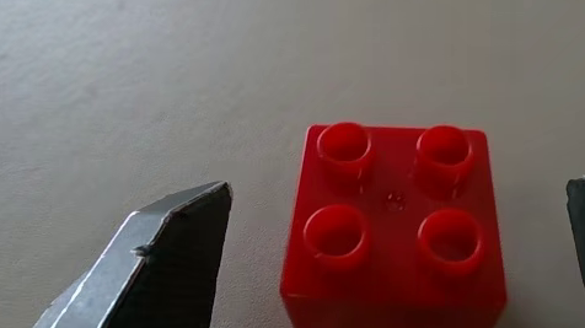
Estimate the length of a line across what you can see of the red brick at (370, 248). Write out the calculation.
Actual size ≈ 3.7 cm
Edges: (286, 246), (500, 252)
Size in the image = √((500 - 286)² + (252 - 246)²) = 214 px
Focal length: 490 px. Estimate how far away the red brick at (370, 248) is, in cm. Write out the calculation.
Distance from the camera = focal length · actual size / size in the image = 490 · 3.7 / 214 = 8.5 cm
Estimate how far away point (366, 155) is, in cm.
8.8
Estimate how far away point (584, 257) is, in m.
0.088
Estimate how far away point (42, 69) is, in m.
0.151
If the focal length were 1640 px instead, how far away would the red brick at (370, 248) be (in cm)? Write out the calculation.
Distance from the camera = focal length · actual size / size in the image = 1640 · 3.7 / 214 = 28.4 cm
